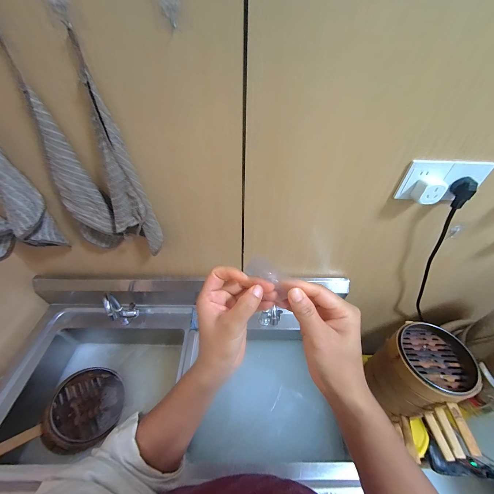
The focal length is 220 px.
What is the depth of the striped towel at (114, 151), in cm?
44.5
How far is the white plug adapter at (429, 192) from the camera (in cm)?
47.7
